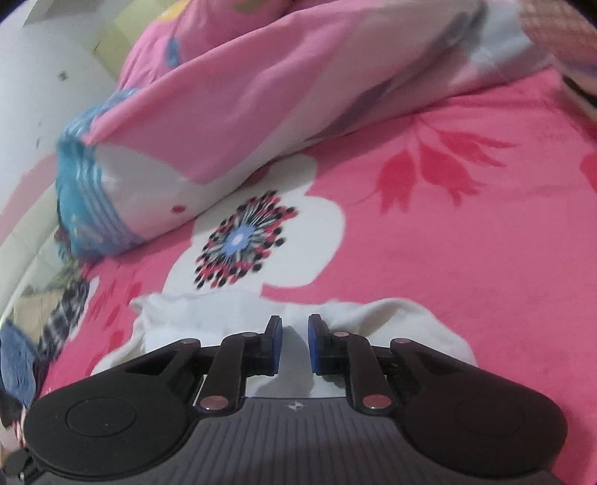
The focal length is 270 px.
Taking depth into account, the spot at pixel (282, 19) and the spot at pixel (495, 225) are 9.0 inches apart.
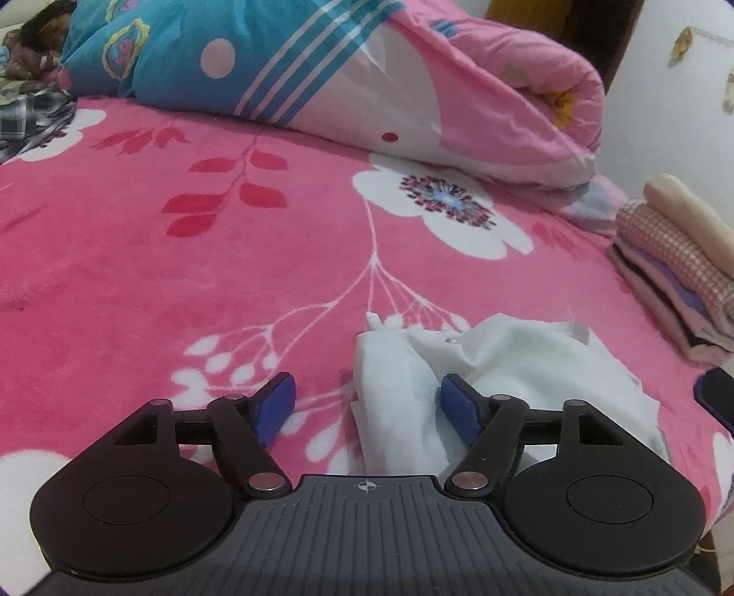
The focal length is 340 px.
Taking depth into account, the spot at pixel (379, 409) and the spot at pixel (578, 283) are 14.3 inches apart.
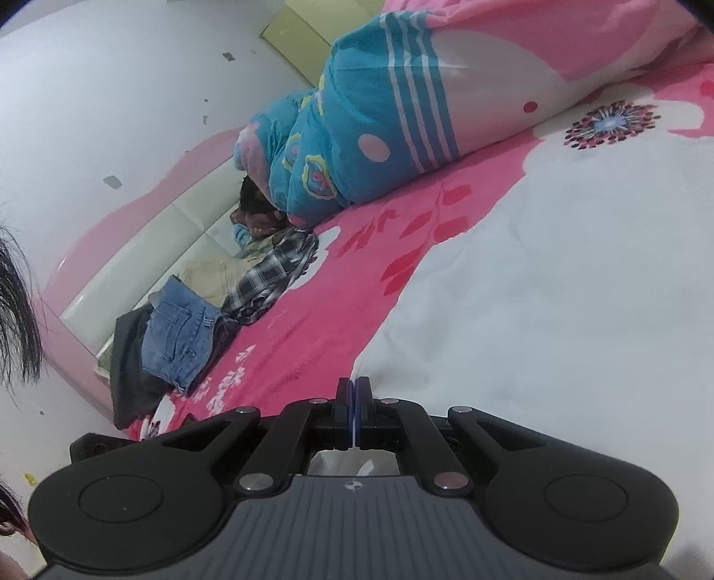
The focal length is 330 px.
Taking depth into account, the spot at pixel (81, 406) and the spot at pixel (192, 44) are 77.1 inches apart.
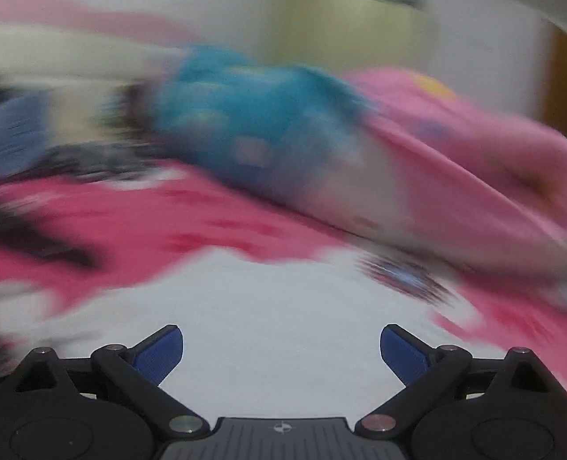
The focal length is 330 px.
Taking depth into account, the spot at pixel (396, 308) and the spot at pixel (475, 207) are 10.0 inches apart.
